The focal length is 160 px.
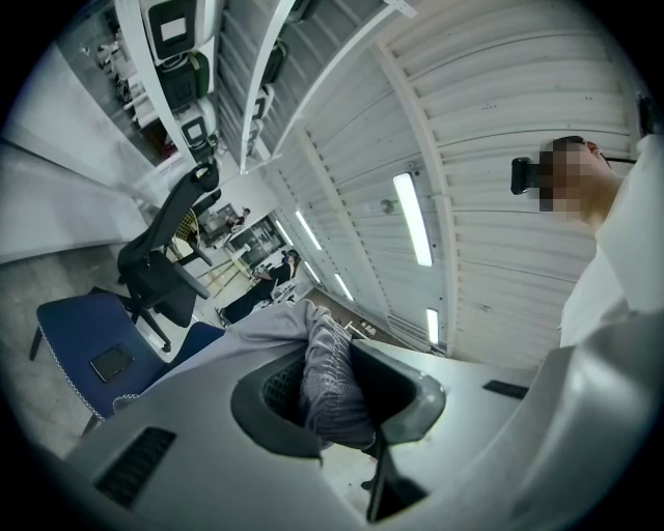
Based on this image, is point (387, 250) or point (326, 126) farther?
point (387, 250)

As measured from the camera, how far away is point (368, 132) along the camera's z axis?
1.657m

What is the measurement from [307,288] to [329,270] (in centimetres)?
96.2

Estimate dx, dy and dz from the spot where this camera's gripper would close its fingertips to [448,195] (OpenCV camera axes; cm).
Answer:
(126.0, -79.9, 132.3)

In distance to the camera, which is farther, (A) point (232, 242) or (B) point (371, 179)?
(A) point (232, 242)

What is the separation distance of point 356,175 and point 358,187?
20.3cm

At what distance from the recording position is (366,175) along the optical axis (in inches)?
86.26

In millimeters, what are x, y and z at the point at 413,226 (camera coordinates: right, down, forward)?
(932, -425, 1705)

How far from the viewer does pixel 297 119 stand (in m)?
1.885

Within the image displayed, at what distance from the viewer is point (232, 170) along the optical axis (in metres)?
3.329

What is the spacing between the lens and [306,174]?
3.192 m

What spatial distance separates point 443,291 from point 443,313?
660mm

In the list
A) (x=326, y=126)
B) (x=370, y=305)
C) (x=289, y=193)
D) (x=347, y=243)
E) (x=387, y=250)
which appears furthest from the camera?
(x=370, y=305)

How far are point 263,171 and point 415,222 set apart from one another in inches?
201.60

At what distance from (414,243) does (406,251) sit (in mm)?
795

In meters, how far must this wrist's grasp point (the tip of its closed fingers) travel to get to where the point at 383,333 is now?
5.222

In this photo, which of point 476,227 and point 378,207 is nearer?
point 476,227

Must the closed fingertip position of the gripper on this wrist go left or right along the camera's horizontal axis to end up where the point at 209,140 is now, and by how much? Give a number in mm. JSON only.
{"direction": "left", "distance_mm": 954}

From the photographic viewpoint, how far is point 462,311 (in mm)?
2279

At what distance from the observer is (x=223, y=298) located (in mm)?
2471

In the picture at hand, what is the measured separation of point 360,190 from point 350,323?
413.4 cm

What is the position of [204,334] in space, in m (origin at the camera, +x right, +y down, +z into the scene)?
(-0.479, 0.267, 0.455)

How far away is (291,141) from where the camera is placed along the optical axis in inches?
108.25

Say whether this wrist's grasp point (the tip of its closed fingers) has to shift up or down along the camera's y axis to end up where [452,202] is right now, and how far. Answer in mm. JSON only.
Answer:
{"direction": "up", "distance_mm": 738}

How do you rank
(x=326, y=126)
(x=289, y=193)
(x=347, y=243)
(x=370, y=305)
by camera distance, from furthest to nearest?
(x=370, y=305), (x=289, y=193), (x=347, y=243), (x=326, y=126)

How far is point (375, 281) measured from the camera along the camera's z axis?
392.8 centimetres

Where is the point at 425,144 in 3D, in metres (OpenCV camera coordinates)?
(0.878, -1.132, 1.163)
